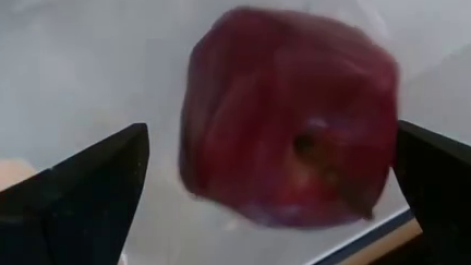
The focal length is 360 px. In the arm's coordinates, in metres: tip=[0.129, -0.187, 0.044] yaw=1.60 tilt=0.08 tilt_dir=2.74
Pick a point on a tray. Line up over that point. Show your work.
Tray: pixel (47, 29)
Where the gripper would land: (248, 82)
Offset right in the image ≈ -0.090 m
Offset up in the image ≈ 0.026 m
Image right, in the arm's axes = (cos(yaw), sin(yaw)) = (cos(1.60), sin(1.60)) = (-0.029, 1.000)
Image up, in the arm's axes = (-sin(yaw), cos(yaw)) = (-1.000, -0.029)
Move = offset right * image right + offset up * image up = -0.090 * (-0.029, 1.000) + 0.026 * (-1.000, -0.029) = (-0.023, -0.091) m
Goal = tip + move = (0.129, -0.187) + (-0.023, -0.091) = (0.106, -0.278) m
Distance to move = sqrt((-0.023)^2 + (-0.091)^2) = 0.094 m
Lined up to begin with (within 0.02 m)? 0.094 >= 0.02, so no
